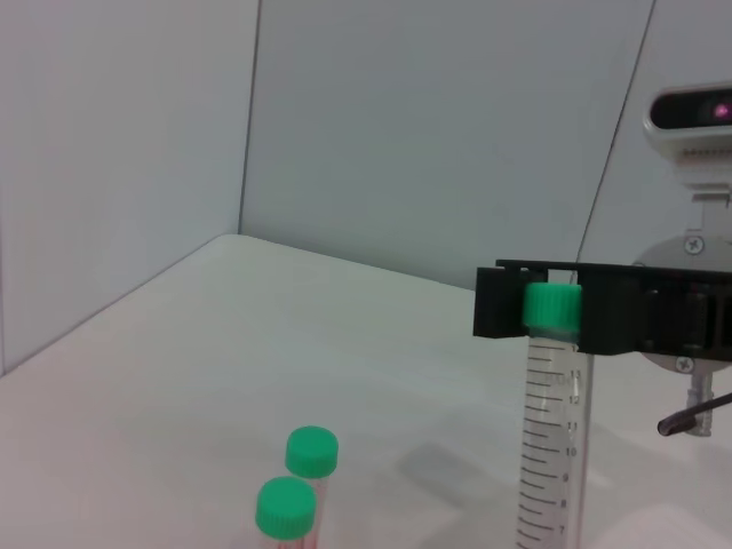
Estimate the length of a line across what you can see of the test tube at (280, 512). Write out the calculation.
True size ≈ 2.0 cm
Edge pixels: (256, 512), (315, 512)
Size in the image = 315 − 256 = 59 px
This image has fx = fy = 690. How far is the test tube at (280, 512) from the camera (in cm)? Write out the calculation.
Depth = focal length × true size / size in the image = 690 × 2.0 / 59 = 23.4 cm
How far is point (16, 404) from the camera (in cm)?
44.5
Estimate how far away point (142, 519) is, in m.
0.378
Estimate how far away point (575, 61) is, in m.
0.645
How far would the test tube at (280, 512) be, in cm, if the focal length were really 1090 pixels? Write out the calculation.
Depth = focal length × true size / size in the image = 1090 × 2.0 / 59 = 36.9 cm
